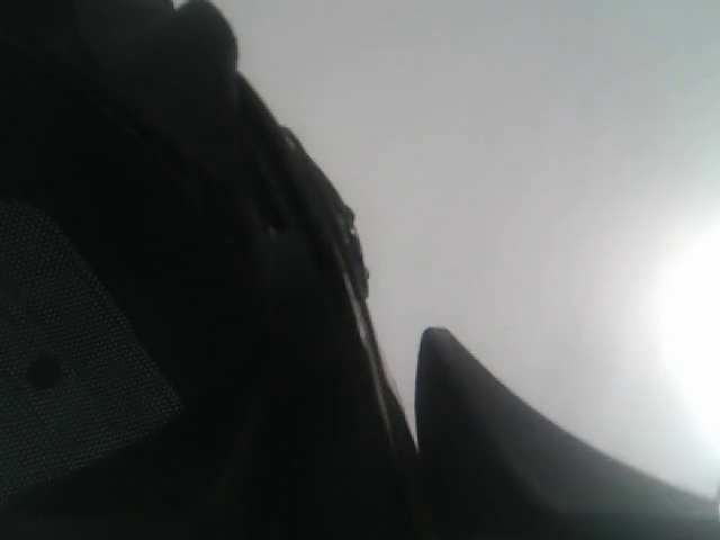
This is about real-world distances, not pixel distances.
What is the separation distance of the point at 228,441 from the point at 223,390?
0.02m

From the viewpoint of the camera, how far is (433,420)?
0.344ft

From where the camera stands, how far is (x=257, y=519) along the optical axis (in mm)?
79

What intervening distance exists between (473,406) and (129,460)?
4.7 cm

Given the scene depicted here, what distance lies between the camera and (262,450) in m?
0.08

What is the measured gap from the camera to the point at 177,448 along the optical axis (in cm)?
6.8

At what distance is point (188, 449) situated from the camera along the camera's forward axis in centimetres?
6.8

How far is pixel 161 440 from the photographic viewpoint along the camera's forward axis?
71 mm

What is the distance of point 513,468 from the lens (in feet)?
0.21

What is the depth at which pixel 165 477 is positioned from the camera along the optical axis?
6.0 centimetres

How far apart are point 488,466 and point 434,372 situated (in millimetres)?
37

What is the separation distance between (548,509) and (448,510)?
0.152 feet

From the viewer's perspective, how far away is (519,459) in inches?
2.64

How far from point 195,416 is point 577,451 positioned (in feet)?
0.17

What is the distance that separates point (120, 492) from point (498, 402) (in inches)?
2.14

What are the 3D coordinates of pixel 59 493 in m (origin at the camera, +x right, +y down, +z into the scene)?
(-0.030, 0.025, 0.057)

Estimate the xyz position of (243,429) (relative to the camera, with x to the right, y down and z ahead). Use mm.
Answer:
(-15, 25, 74)

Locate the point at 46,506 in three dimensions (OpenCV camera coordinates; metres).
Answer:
(-0.029, 0.025, 0.052)
